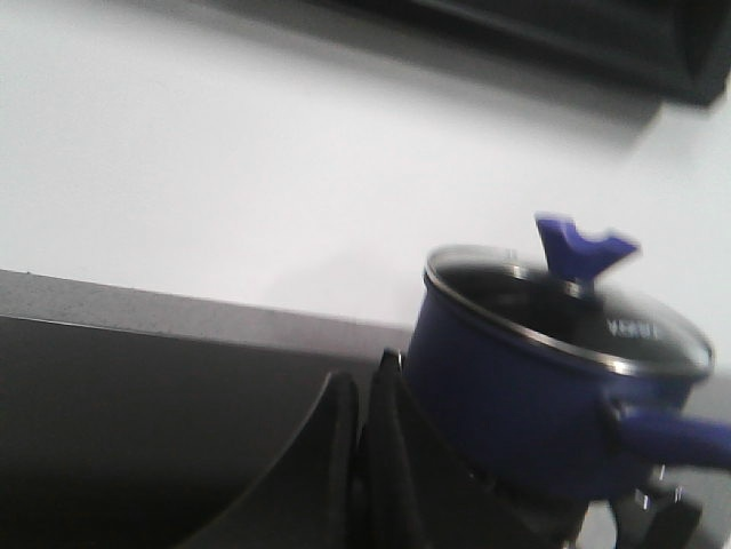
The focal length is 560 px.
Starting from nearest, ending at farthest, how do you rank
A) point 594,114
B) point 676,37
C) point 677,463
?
point 677,463 < point 676,37 < point 594,114

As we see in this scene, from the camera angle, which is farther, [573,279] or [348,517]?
[573,279]

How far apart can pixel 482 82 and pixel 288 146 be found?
20.1 centimetres

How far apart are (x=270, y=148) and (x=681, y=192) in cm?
45.8

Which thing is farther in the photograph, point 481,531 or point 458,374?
point 458,374

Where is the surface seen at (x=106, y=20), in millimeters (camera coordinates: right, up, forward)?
(-217, 194, 477)

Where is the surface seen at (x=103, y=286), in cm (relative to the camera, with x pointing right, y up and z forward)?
(-25.5, -3.4, 55.1)

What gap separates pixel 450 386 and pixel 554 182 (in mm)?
368

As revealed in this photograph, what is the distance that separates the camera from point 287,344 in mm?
524

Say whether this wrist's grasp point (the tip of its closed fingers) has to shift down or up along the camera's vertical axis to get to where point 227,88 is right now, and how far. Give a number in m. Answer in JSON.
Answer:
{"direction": "up", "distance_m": 0.180}

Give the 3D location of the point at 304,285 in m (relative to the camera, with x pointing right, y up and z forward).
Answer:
(-0.065, -0.035, 0.589)

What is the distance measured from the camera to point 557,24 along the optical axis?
1.644 ft

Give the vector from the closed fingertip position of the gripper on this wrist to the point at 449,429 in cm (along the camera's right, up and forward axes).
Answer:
(4.5, -6.3, 18.9)

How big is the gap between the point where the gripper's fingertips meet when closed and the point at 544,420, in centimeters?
18.7

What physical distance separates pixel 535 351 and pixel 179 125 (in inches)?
15.19

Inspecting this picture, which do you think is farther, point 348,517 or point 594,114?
point 594,114

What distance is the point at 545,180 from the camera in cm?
60.0

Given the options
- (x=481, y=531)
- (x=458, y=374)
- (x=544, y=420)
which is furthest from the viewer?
(x=458, y=374)

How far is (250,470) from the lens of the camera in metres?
0.360

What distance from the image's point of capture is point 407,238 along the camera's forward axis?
0.592m

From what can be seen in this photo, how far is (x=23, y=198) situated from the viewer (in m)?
0.512

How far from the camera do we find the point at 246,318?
0.555m

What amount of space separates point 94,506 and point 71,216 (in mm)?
302

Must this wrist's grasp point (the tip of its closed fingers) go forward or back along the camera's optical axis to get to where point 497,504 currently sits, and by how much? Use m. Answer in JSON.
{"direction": "back", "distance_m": 0.044}

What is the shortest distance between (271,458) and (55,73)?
36.6 cm

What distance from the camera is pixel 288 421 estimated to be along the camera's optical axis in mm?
417

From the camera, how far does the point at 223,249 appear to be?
56.0cm
